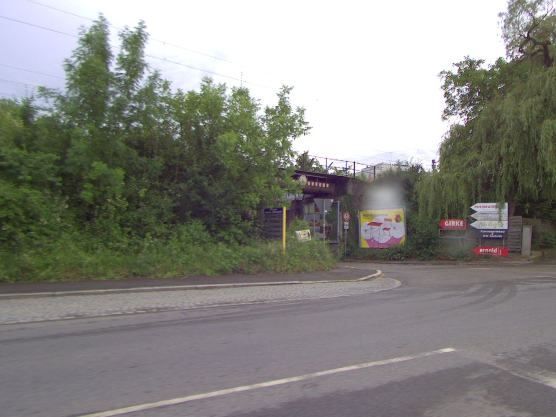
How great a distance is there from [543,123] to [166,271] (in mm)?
19320

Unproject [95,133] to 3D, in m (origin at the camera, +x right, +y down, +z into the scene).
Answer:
(-5.36, -2.11, 13.24)

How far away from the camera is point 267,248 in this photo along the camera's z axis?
48.0ft

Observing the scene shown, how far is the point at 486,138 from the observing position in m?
26.0

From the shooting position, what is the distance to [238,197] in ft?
51.5

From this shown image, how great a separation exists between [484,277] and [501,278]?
594 millimetres

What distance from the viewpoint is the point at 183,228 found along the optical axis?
14014 millimetres

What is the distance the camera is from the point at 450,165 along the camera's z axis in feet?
90.7

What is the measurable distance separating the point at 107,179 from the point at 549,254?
22881 mm

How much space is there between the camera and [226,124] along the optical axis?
1622 centimetres

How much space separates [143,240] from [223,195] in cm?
326

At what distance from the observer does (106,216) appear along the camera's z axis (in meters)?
13.2

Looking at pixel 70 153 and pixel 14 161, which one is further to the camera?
pixel 70 153

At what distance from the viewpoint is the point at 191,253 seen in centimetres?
1335

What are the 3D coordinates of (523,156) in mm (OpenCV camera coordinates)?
(13043, -2623, 23356)

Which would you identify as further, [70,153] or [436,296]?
[70,153]

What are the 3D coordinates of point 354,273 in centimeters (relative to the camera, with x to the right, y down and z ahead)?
(243, 199, 1393)

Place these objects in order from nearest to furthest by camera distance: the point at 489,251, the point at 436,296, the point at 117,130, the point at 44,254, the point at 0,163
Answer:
the point at 436,296
the point at 44,254
the point at 0,163
the point at 117,130
the point at 489,251

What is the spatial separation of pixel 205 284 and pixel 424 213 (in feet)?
64.6

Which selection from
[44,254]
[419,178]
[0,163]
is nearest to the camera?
[44,254]

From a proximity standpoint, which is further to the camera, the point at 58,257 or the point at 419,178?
the point at 419,178

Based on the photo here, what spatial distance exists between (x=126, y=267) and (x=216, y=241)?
11.8 ft

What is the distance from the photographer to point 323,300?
8.47m
